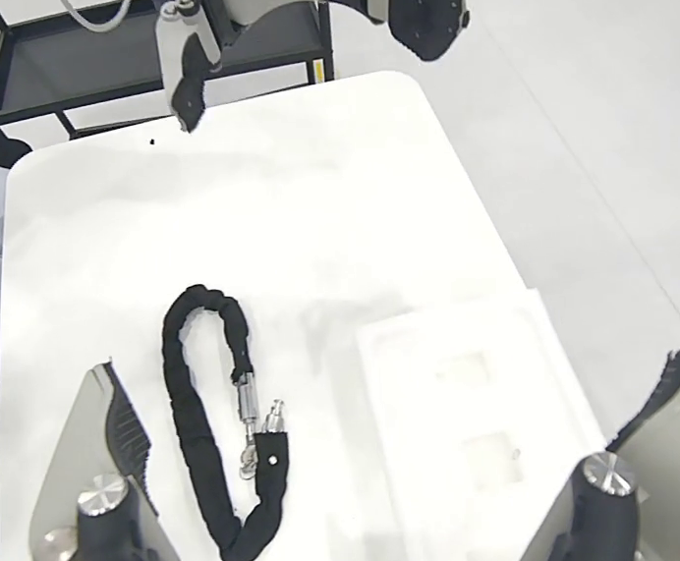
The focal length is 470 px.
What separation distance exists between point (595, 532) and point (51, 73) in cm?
137.8

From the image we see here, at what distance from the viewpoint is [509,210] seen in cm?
134.1

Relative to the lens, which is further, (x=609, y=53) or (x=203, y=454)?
(x=609, y=53)

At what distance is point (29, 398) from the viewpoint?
505 millimetres

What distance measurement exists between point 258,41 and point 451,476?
106.2 cm

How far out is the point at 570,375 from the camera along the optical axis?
1.426 ft

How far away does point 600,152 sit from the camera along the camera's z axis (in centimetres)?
144.2

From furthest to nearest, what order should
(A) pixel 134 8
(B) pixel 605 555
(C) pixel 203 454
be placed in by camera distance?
(A) pixel 134 8 > (C) pixel 203 454 > (B) pixel 605 555

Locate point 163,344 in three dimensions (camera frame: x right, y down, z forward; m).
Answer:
(-0.192, 0.070, 0.510)

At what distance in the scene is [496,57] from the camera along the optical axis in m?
1.707

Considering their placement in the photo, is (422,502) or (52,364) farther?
(52,364)

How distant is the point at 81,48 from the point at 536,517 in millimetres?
1353

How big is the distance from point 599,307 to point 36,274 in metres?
1.186

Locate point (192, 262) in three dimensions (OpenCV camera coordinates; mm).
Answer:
(-181, -20, 583)

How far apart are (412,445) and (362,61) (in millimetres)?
1578

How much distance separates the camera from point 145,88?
1100 millimetres

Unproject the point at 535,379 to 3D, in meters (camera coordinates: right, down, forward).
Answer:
(0.189, 0.097, 0.441)

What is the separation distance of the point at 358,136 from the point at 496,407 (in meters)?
0.420

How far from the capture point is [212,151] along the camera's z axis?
67.8 centimetres

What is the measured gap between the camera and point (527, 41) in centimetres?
174.8

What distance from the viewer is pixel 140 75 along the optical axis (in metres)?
1.106

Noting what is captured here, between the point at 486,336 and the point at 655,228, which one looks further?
the point at 655,228

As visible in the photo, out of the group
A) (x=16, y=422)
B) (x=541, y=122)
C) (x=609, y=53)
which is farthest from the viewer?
(x=609, y=53)
